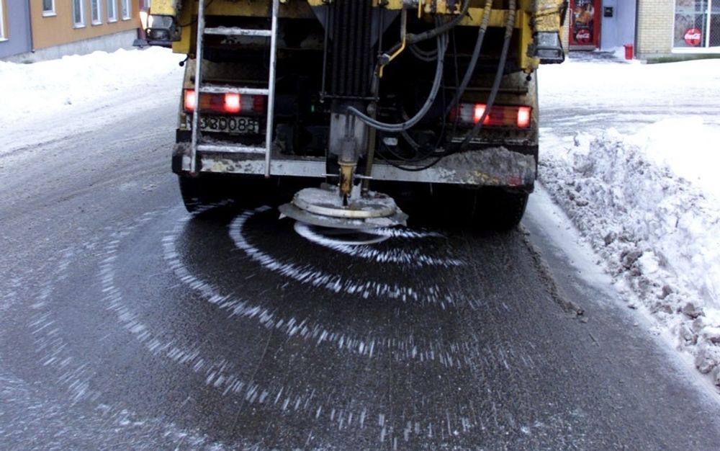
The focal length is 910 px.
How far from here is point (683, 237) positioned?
593cm

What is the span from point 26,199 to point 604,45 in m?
21.6

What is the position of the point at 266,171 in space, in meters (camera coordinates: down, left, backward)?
(-0.36, 0.63, -6.07)

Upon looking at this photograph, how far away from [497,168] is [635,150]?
224 cm

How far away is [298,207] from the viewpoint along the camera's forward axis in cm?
627

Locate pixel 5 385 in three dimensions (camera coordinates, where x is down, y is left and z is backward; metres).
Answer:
(0.73, 1.63, -4.19)

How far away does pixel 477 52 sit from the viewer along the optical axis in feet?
19.4

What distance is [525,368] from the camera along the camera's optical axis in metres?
4.54

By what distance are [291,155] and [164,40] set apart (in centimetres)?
122

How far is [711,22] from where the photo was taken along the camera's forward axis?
76.6 ft

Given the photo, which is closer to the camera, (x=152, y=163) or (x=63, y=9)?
(x=152, y=163)

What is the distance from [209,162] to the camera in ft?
20.9

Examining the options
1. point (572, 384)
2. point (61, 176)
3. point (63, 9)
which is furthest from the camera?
point (63, 9)

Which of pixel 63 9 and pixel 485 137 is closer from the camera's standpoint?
pixel 485 137

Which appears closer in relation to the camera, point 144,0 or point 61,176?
point 61,176

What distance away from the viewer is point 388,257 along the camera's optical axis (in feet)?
21.0

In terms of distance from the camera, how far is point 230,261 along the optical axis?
6.12 m

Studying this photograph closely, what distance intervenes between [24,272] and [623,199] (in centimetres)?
451

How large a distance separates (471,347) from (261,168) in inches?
89.3

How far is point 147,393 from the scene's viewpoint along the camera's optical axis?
412cm

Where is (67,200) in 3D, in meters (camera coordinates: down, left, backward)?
(-0.21, 2.53, -7.86)

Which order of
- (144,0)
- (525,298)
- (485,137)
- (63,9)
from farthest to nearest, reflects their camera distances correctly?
(144,0) → (63,9) → (485,137) → (525,298)

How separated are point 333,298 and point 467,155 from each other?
1717mm
